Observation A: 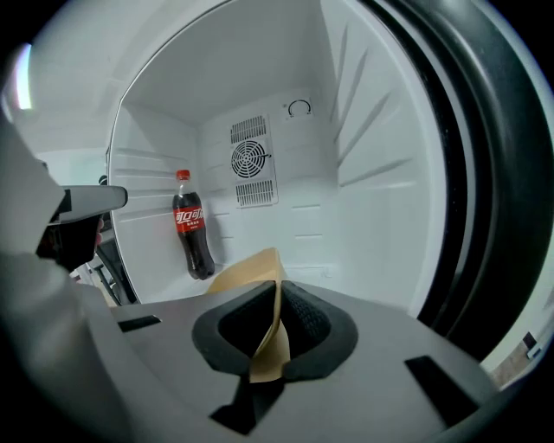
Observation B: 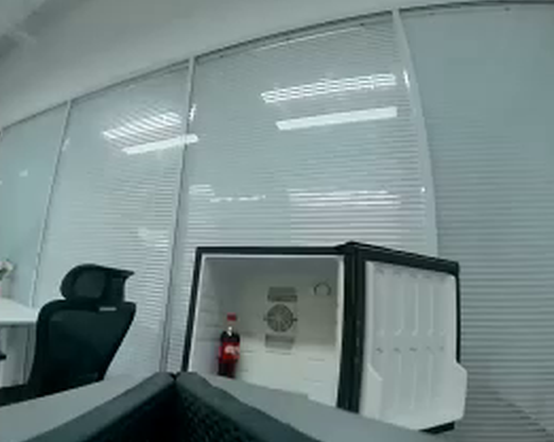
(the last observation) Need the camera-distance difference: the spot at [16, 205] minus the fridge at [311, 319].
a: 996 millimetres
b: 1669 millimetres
a: 996 millimetres

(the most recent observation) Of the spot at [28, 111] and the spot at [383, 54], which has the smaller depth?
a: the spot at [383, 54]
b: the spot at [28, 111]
a: the spot at [383, 54]

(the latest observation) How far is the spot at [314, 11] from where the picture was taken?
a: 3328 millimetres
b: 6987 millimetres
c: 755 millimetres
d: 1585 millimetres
d: 1585 millimetres

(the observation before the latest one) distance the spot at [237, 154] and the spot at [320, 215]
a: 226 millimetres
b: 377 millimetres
a: 226 millimetres

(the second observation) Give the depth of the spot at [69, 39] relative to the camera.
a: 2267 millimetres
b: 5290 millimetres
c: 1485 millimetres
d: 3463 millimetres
a: 2267 millimetres

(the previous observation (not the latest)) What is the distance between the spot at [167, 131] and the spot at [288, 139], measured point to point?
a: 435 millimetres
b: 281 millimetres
b: 281 millimetres

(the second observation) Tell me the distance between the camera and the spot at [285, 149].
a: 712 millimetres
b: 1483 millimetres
b: 1483 millimetres

